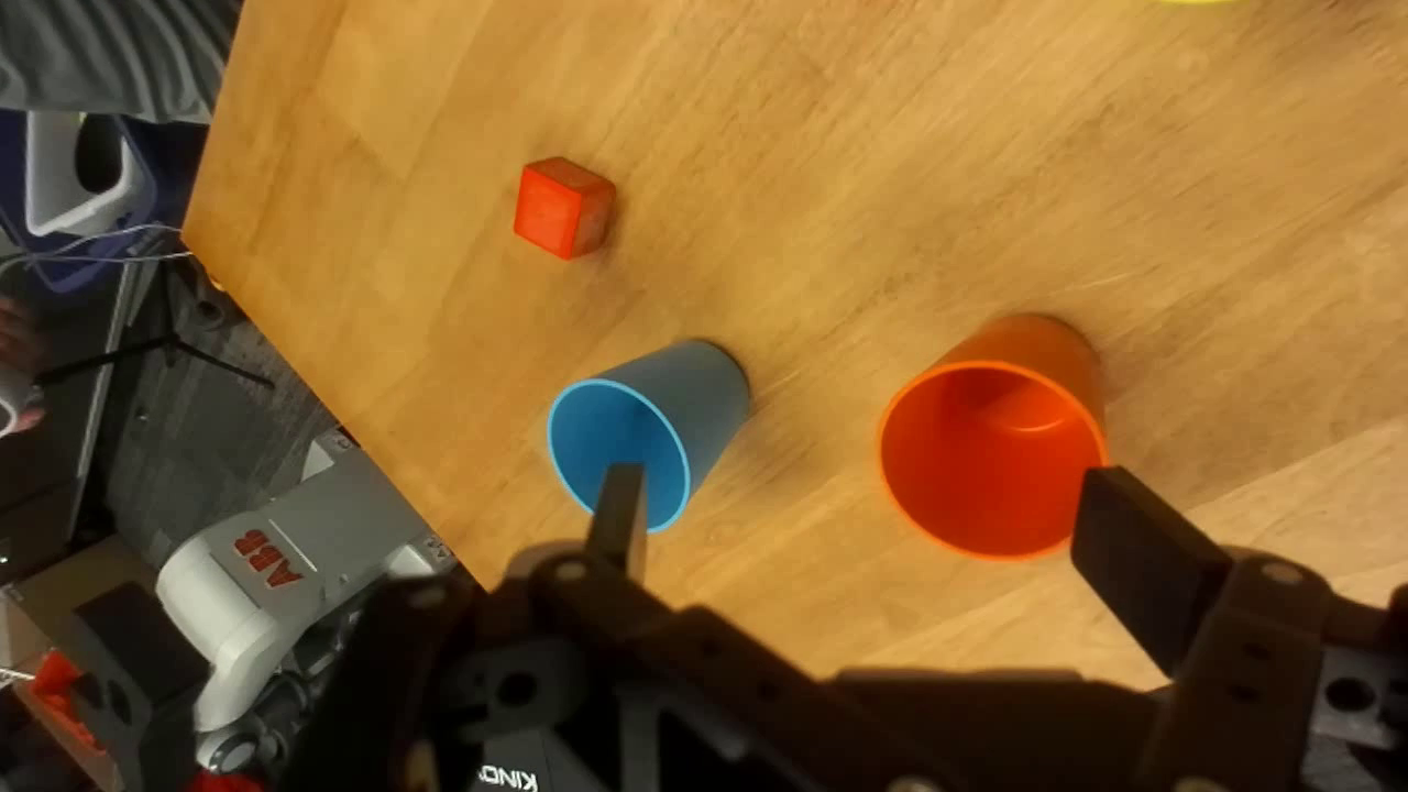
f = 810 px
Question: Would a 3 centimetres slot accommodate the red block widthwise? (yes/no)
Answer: No

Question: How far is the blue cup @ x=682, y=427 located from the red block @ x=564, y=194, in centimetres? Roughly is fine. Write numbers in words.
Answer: Thirteen centimetres

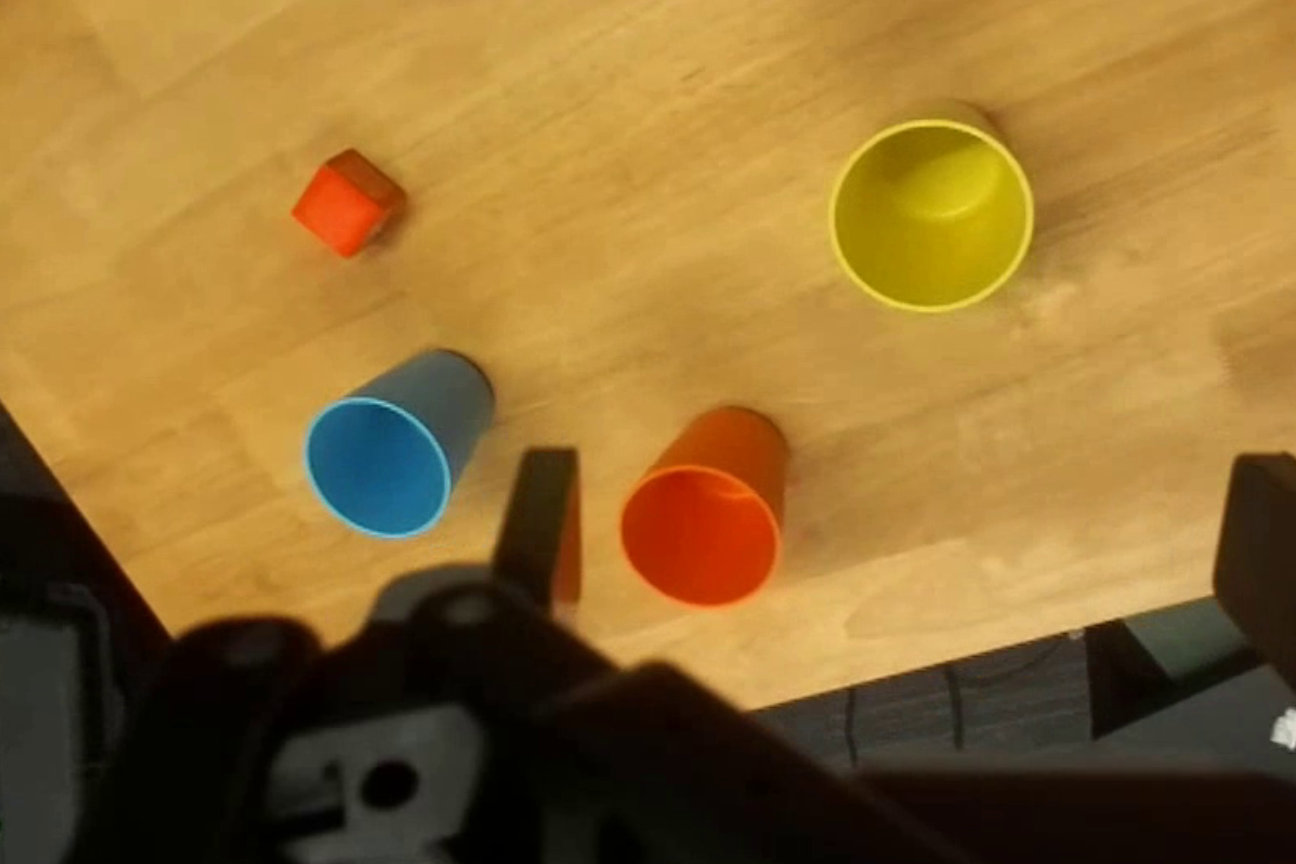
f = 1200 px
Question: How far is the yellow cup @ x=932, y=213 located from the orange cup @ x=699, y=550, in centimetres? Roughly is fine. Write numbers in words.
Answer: Twenty centimetres

